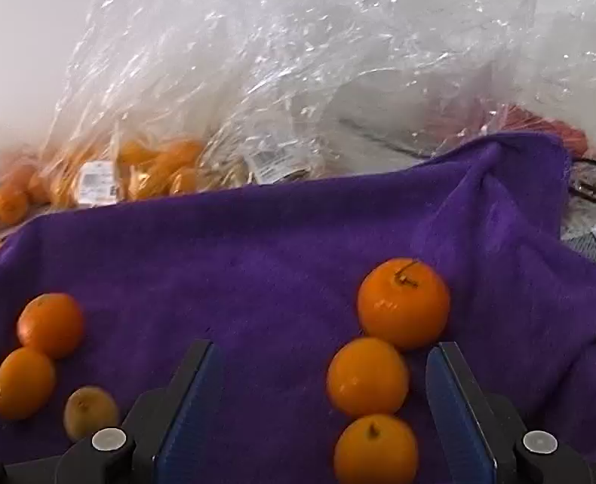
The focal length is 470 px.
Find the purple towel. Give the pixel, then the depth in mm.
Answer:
(239, 263), 286 mm

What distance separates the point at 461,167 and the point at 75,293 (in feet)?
0.866

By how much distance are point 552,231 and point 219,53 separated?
28.0 centimetres

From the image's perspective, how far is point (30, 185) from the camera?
41.0 cm

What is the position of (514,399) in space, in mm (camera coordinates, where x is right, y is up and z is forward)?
(89, -66, 170)

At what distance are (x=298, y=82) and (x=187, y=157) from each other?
0.117 m

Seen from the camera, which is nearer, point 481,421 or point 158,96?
point 481,421

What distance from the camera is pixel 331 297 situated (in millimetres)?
246

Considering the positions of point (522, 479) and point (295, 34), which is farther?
point (295, 34)

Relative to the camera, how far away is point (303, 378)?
0.685ft

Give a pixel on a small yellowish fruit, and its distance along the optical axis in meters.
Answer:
(90, 412), 0.181 meters

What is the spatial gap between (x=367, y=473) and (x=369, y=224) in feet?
0.560

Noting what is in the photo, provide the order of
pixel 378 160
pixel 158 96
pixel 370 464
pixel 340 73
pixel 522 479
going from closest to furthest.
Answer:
pixel 522 479 < pixel 370 464 < pixel 340 73 < pixel 378 160 < pixel 158 96

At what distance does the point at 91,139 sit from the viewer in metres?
0.374

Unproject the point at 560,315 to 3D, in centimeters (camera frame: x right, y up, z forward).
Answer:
(10.8, -3.1, 16.9)

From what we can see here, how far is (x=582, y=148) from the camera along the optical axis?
0.966 feet

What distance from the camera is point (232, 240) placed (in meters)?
0.299

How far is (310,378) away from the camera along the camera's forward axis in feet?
0.682

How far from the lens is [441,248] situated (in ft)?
0.837
